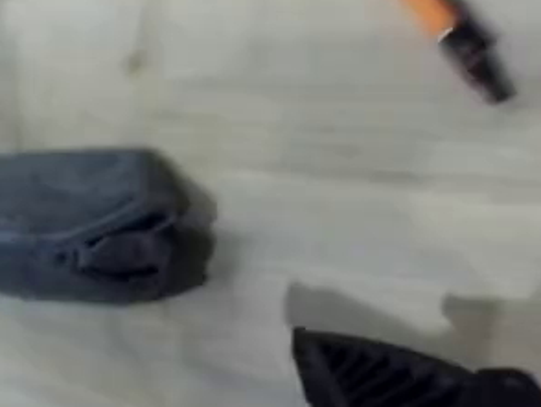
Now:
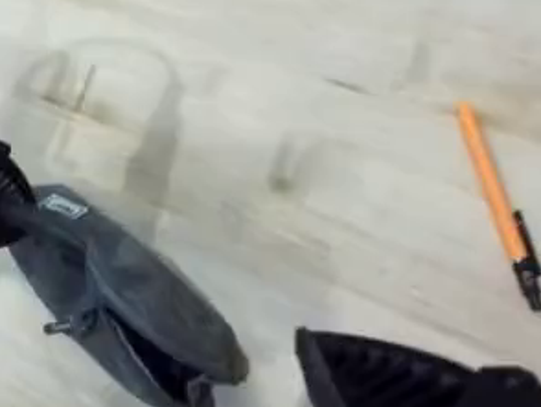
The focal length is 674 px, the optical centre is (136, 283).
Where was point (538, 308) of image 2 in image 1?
[501, 97]
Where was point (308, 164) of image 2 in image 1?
[154, 25]
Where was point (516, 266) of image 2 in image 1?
[447, 43]
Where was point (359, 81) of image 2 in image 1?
out of view
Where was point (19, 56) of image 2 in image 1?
out of view
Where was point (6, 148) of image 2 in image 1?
out of view
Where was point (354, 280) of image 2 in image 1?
[247, 154]
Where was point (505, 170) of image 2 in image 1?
out of view
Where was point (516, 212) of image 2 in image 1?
out of view
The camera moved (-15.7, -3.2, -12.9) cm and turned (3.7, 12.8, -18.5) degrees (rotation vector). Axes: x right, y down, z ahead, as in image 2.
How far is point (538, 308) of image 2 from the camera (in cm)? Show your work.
In image 1: (501, 97)
Lens distortion: small
Without the rotation = (501, 97) rotated by (-3.7, -12.8, 18.5) degrees = (352, 247)
Parallax in x = 352 - 538 = -186 px
Pixels from centre = 352 - 136 = 216 px
Depth = (focal length * move right - pixels from centre * move ahead) / parallax = (674 * (-15.7) - 216 * (-12.9)) / (-186) = (-10581.8 - (-2786.4)) / (-186) = -7795.4 / (-186) = 41.9 cm
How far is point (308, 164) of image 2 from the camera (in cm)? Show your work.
In image 1: (154, 25)
Lens distortion: small
Without the rotation = (154, 25) rotated by (-3.7, -12.8, 18.5) degrees = (79, 67)
Parallax in x = 79 - 308 = -229 px
Pixels from centre = 79 - 136 = -57 px
Depth = (focal length * move right - pixels from centre * move ahead) / parallax = (674 * (-15.7) - (-57) * (-12.9)) / (-229) = (-10581.8 - 735.3) / (-229) = -11317.1 / (-229) = 49.4 cm
